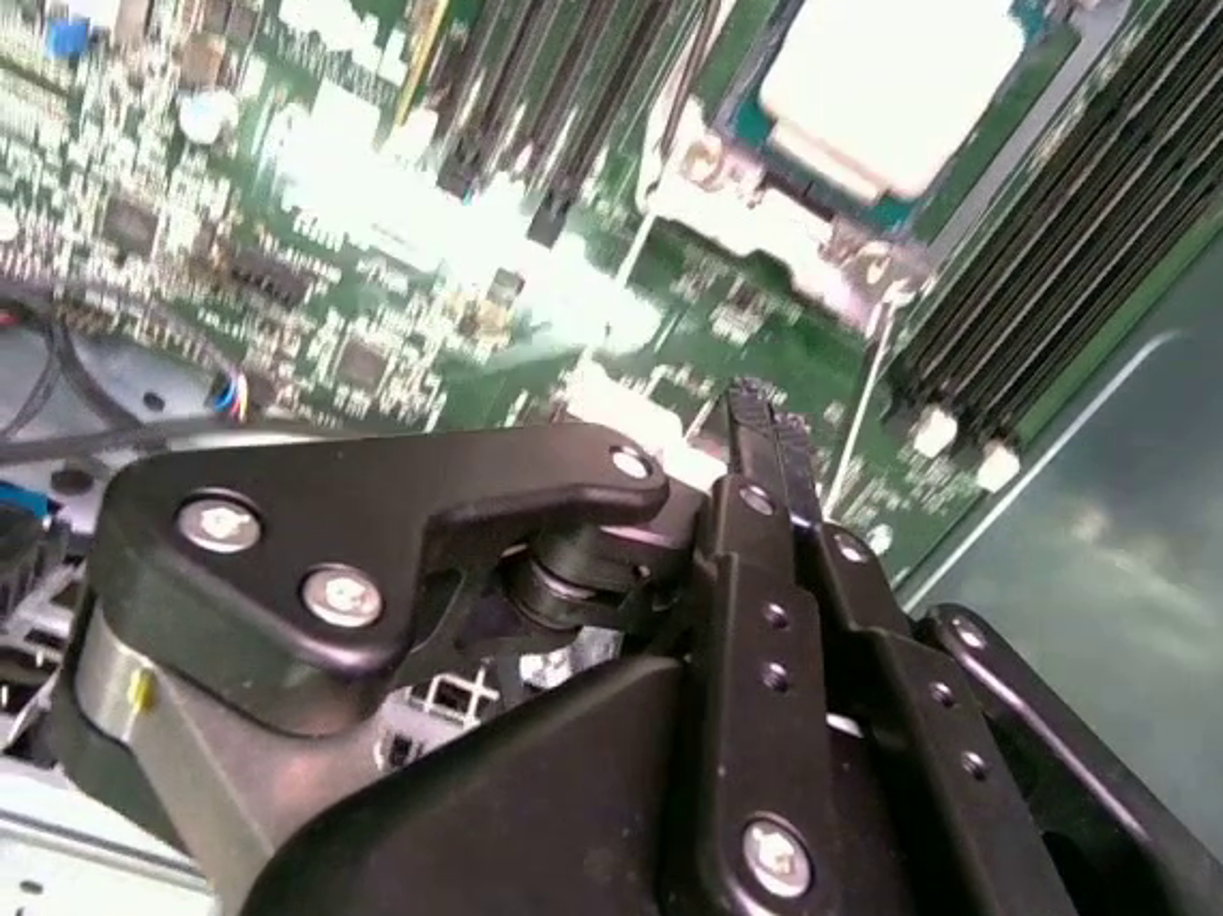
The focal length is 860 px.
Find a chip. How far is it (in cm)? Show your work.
Position in the image: (131, 224)
Edges: (103, 219), (154, 233)
Span in the image = sqrt((154 - 103)^2 + (233 - 219)^2) = 53 px
Physical span ≈ 1.2 cm
Depth = focal length * physical span / span in the image = 860 * 1.2 / 53 = 19.5 cm
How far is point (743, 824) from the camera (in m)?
0.064
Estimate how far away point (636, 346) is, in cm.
21.3
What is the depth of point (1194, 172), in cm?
19.0
